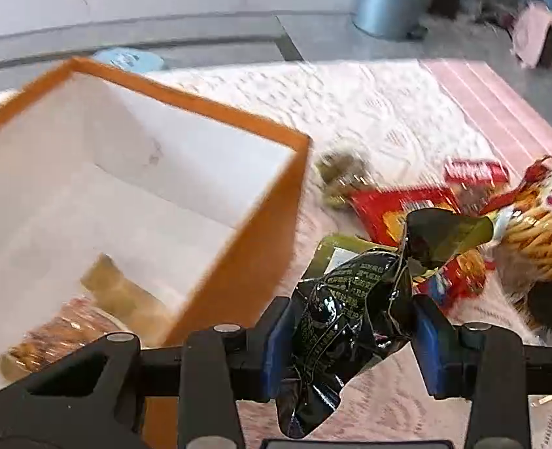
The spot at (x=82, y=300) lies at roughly thirty-two centimetres from the camera.
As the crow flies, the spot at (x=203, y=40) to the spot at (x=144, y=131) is one hundred twenty-four centimetres.
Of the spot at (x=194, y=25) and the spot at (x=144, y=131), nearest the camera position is the spot at (x=144, y=131).
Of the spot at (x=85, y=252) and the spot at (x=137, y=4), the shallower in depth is the spot at (x=85, y=252).
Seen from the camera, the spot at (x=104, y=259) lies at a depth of thirty-three centimetres.
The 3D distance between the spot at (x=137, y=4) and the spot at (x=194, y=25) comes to twenty-two centimetres.
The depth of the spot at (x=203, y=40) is one hundred forty-seven centimetres.
